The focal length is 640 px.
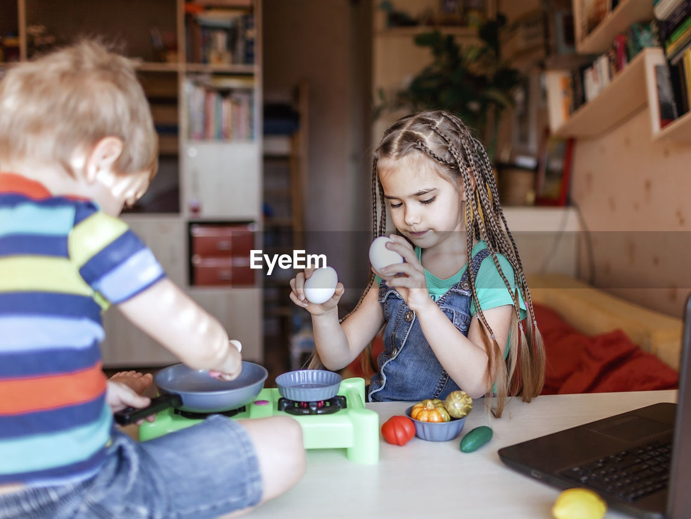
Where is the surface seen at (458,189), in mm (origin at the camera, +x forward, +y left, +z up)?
(1101, -196, 121)

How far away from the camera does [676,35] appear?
67.0 inches

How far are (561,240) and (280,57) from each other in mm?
2880

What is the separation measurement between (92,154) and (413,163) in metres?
0.60

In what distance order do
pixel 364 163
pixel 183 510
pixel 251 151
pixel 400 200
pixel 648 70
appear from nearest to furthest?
pixel 183 510 → pixel 400 200 → pixel 648 70 → pixel 251 151 → pixel 364 163

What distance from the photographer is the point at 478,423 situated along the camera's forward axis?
937mm

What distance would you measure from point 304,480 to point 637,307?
1.66 m

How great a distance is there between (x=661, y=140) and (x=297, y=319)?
2055 millimetres

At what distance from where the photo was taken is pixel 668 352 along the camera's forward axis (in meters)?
1.65

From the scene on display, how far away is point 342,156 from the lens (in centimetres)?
504

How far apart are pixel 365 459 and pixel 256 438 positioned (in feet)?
0.62

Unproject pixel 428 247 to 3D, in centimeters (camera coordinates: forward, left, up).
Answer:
(118, -15, 2)

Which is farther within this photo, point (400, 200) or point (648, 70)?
point (648, 70)

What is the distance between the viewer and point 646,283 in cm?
217

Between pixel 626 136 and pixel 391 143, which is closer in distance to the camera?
pixel 391 143

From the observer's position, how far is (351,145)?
16.5 ft

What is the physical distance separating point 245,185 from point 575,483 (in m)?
2.82

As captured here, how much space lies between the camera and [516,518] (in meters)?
0.67

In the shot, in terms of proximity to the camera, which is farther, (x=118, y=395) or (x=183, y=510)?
(x=118, y=395)

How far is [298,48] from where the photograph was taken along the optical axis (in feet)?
15.9

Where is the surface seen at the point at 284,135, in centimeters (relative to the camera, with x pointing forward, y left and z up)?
(447, 43, 87)

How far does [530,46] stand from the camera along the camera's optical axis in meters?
3.35

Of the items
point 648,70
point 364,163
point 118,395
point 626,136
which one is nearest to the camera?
point 118,395
